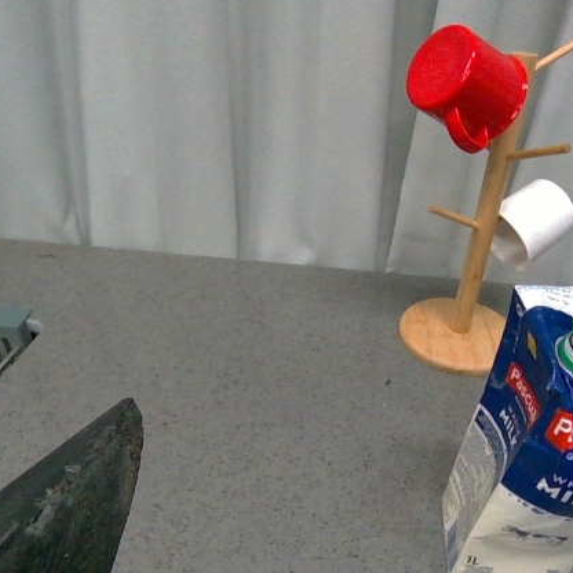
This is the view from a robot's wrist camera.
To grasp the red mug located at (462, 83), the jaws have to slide right.
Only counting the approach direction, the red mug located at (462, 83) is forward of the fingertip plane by 0.356 m.
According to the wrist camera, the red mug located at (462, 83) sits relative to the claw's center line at 0.016 m up.
